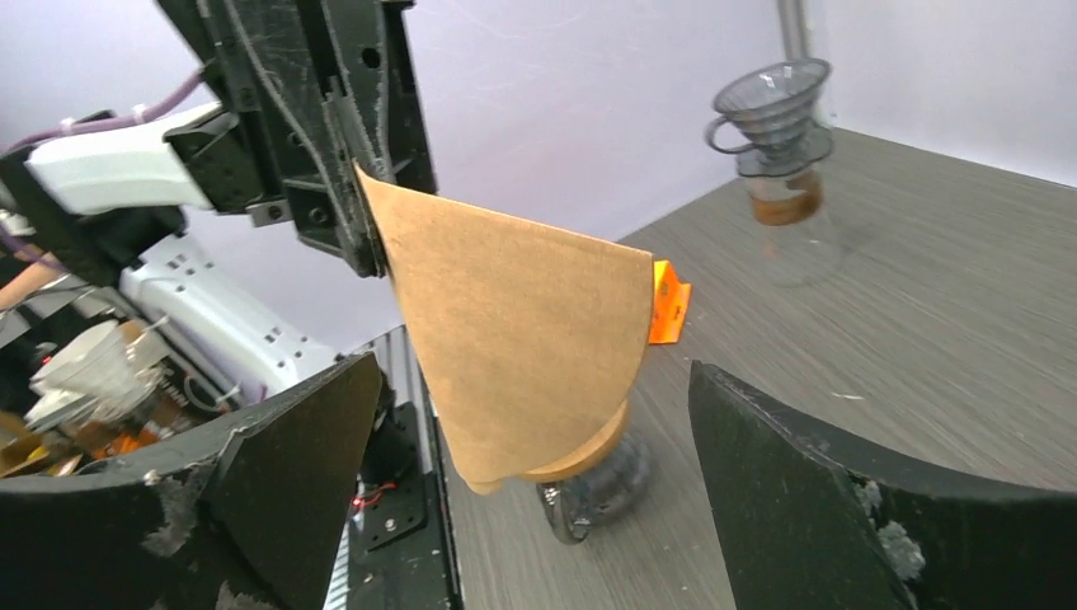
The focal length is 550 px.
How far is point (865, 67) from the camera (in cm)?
74.6
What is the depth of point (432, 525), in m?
0.541
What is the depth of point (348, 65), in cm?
18.6
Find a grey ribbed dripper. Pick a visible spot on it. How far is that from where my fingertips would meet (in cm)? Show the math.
Where the fingertips would meet: at (530, 369), depth ≈ 14.9 cm
Grey ribbed dripper: at (765, 102), depth ≈ 52.8 cm
Forward = object depth - fingertip depth = 52.8 - 14.9 = 37.9 cm
Right of the fingertips ≈ 21.9 cm
Down from the fingertips ≈ -21.4 cm
Straight-line distance = sqrt(forward^2 + right^2 + down^2) = sqrt(37.9^2 + 21.9^2 + (-21.4)^2) = 48.7 cm
